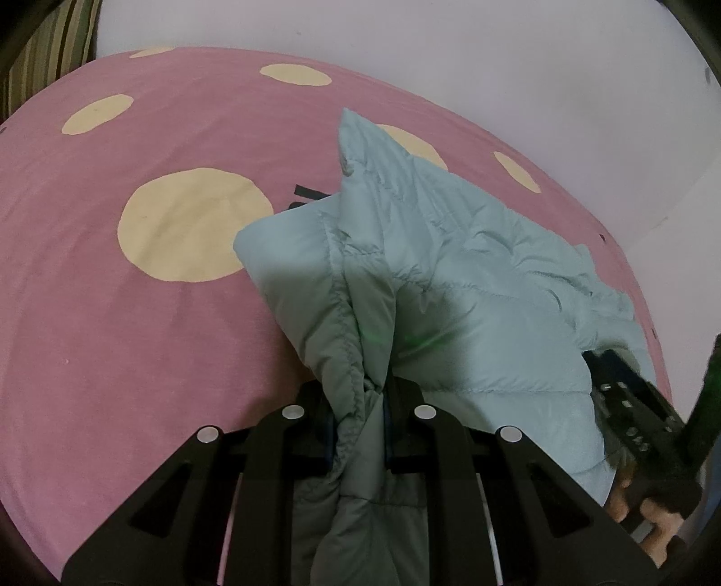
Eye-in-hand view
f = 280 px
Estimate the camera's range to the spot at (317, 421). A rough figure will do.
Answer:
About 0.07 meters from the camera.
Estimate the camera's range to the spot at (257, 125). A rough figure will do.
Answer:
About 0.22 meters from the camera.
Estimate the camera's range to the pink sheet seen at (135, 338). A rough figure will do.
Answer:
About 0.10 meters from the camera.
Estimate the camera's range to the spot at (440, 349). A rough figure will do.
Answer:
About 0.13 meters from the camera.
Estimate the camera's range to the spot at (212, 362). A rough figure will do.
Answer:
About 0.12 meters from the camera.
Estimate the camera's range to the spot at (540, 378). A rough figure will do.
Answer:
About 0.14 meters from the camera.
